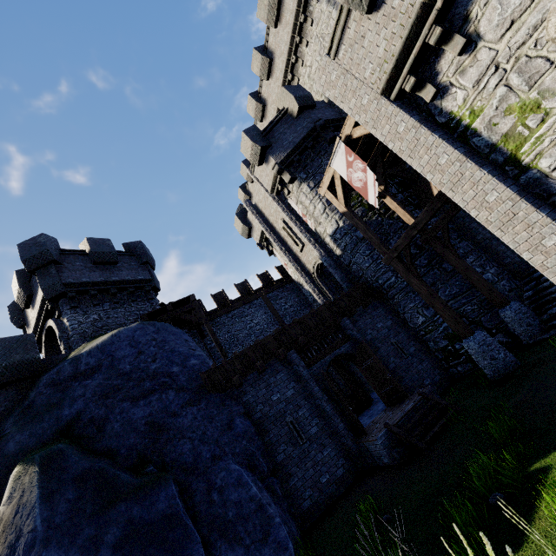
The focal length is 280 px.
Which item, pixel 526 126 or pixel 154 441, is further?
pixel 154 441

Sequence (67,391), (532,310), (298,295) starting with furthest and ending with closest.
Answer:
(298,295)
(532,310)
(67,391)

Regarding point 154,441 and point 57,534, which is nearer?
point 57,534

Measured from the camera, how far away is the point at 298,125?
1620 centimetres

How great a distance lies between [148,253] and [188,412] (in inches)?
501

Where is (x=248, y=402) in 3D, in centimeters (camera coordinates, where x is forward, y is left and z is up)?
(1012, 106, -454)

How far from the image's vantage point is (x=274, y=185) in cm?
1755

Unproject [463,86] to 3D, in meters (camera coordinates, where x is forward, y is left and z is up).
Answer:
(6.64, -4.43, 4.58)

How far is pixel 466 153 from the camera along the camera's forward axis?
267 inches

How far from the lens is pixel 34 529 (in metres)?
5.62

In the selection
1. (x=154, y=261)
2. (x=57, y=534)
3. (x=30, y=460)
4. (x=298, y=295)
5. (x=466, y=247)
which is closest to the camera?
(x=57, y=534)

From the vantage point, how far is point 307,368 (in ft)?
36.7

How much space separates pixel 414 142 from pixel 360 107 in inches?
84.6

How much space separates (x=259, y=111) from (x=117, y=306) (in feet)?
58.2

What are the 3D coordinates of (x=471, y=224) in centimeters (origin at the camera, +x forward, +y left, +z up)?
(1297, -902, 249)

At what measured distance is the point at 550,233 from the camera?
5.96 metres

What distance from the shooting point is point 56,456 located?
704 cm

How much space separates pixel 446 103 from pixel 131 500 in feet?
40.5

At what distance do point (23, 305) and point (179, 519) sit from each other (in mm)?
15590

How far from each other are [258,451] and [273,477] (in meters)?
0.86

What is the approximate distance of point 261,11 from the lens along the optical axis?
17766mm

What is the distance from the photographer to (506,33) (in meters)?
5.75

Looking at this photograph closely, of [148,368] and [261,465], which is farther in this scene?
[148,368]
